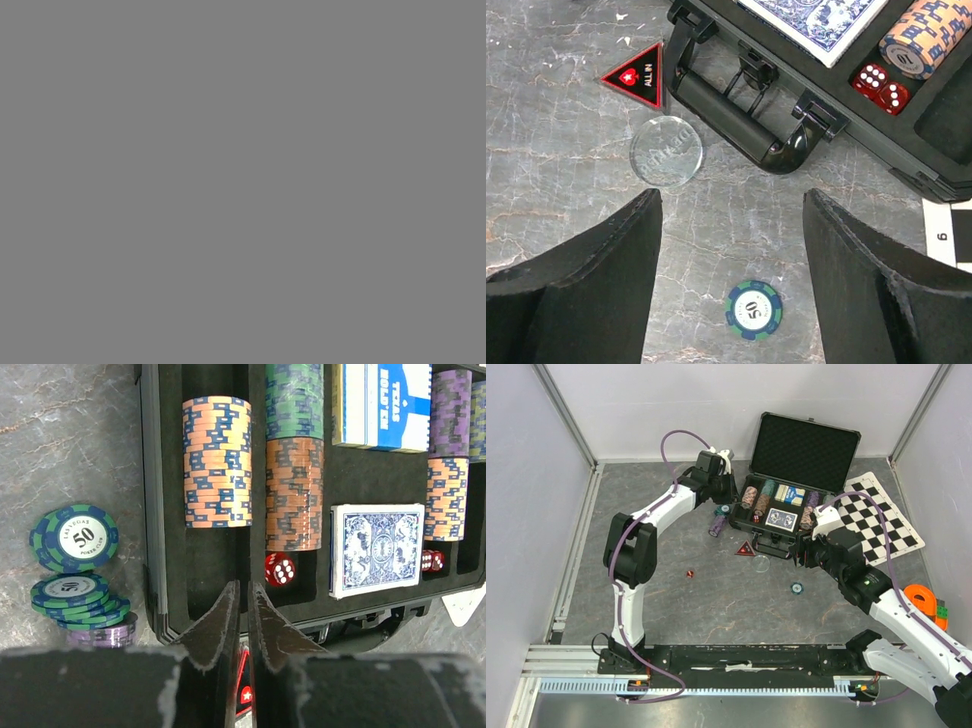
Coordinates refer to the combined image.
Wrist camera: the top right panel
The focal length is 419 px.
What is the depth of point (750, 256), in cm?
30.7
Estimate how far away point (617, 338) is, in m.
0.094
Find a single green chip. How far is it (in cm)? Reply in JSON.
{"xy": [753, 308], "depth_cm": 29.6}
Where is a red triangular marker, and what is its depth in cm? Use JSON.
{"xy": [636, 76], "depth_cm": 34.7}
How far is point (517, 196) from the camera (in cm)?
34.1
